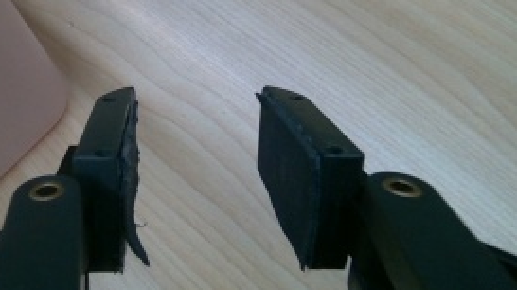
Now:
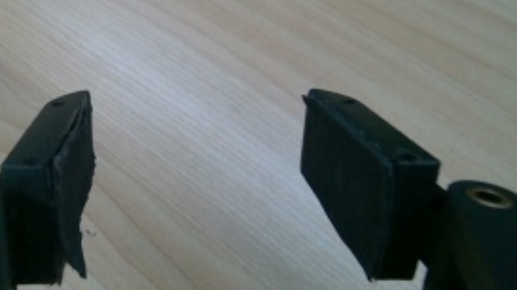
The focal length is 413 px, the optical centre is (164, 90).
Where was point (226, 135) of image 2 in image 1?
[370, 117]
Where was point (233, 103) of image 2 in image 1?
[378, 86]
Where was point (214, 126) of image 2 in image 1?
[359, 106]
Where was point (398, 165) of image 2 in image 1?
on the gripper
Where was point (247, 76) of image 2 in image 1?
[391, 61]
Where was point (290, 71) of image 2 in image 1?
[437, 58]
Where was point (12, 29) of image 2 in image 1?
out of view
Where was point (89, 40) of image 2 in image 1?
[233, 15]
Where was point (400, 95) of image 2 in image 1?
out of view
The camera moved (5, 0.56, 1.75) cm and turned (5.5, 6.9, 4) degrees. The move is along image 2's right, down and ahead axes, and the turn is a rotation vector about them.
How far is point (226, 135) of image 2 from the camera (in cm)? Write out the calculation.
Match in image 1: (370, 117)
Lens distortion: small
With the camera's turn undone = (370, 117) rotated by (-5.5, -6.9, -4) degrees = (315, 143)
Disparity in x = 315 − 226 = 89 px
Pixels from centre = 315 − 164 = 151 px
Depth = (focal length × move right − pixels from centre × move ahead) ÷ disparity = (413 × 5 − 151 × 1.75) ÷ 89 = (2065 − 264.25) ÷ 89 = 1800.75 ÷ 89 = 20.2 cm
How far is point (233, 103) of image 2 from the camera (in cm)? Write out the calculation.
Match in image 1: (378, 86)
Lens distortion: small
With the camera's turn undone = (378, 86) rotated by (-5.5, -6.9, -4) degrees = (319, 112)
Disparity in x = 319 − 233 = 86 px
Pixels from centre = 319 − 164 = 155 px
Depth = (focal length × move right − pixels from centre × move ahead) ÷ disparity = (413 × 5 − 155 × 1.75) ÷ 86 = (2065 − 271.25) ÷ 86 = 1793.75 ÷ 86 = 20.9 cm
